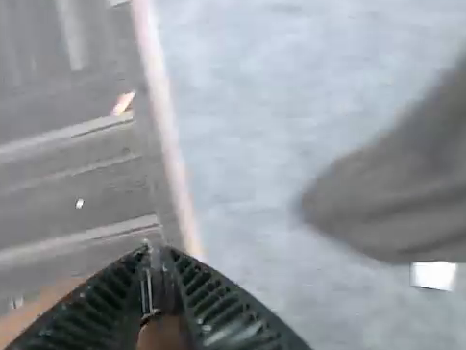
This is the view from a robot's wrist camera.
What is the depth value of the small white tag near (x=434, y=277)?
21.5 centimeters
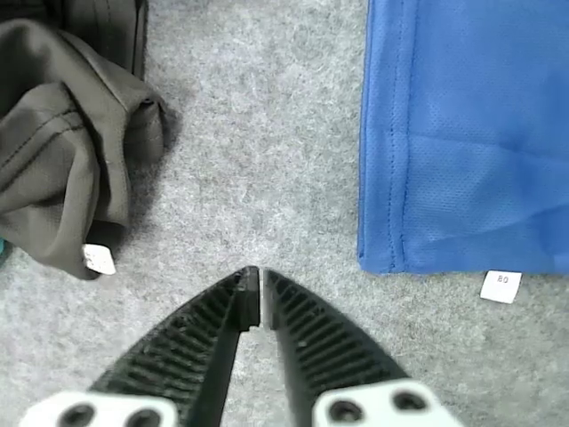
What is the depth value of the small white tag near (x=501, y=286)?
18.7 centimeters
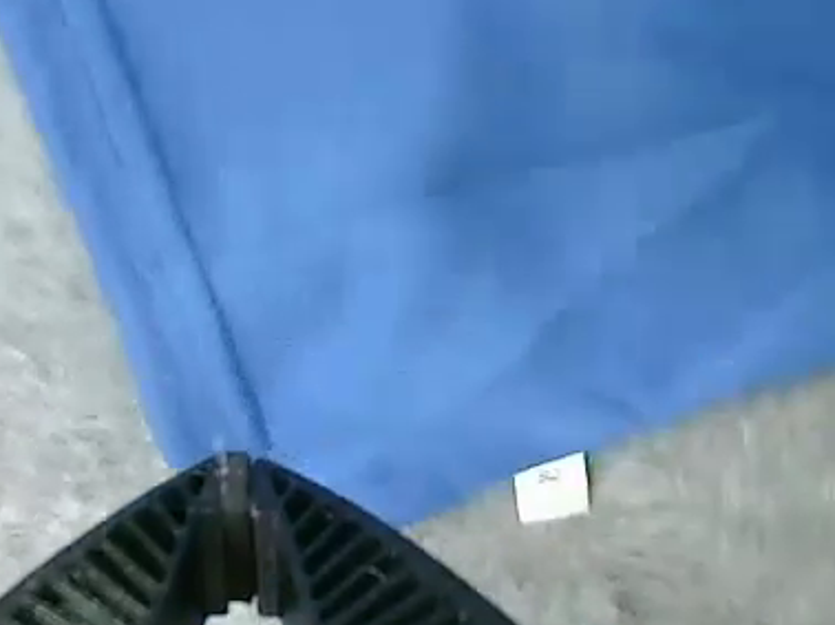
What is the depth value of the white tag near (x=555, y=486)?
19.3 centimeters
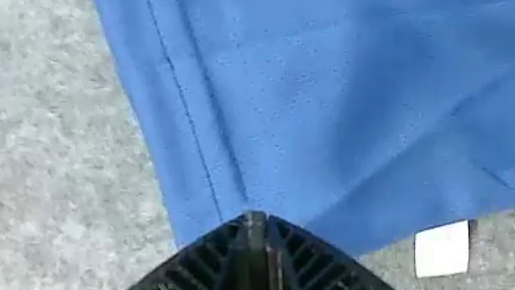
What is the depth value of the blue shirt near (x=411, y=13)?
15.2 centimeters
